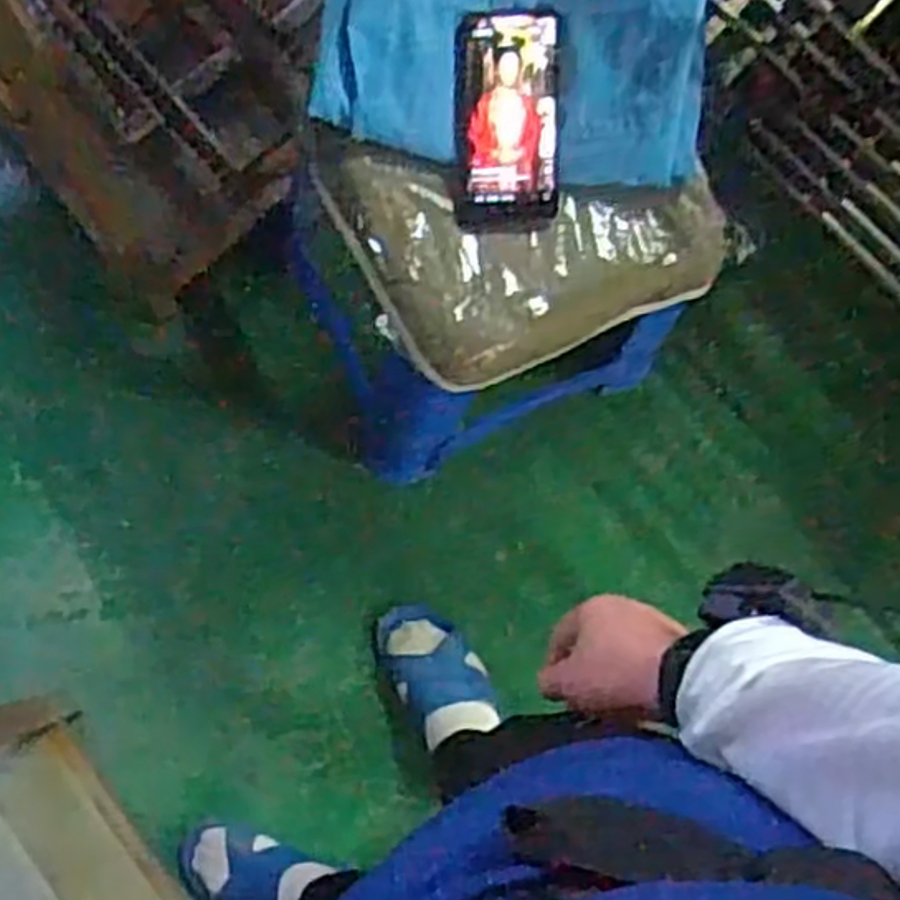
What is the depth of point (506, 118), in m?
0.91
